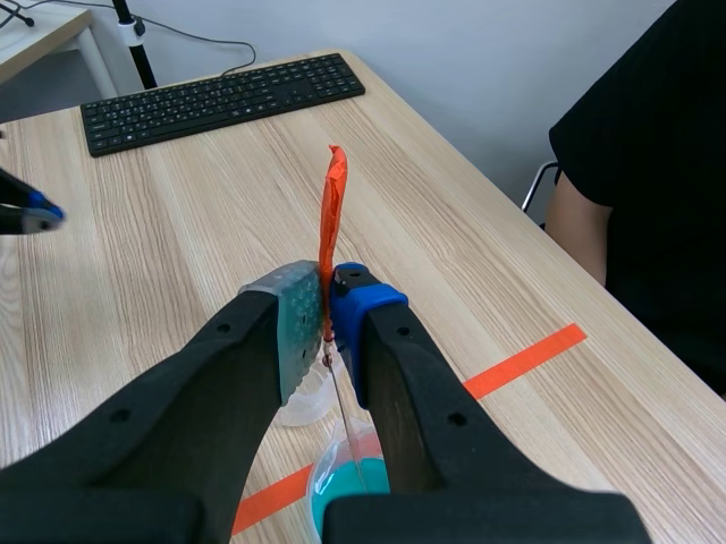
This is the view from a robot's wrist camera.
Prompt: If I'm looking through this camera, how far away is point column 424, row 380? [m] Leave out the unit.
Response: 0.075

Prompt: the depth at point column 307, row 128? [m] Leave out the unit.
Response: 0.668

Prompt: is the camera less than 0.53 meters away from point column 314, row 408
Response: yes

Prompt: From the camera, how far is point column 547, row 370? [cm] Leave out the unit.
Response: 43.3

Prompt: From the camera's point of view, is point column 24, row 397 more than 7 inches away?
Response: yes

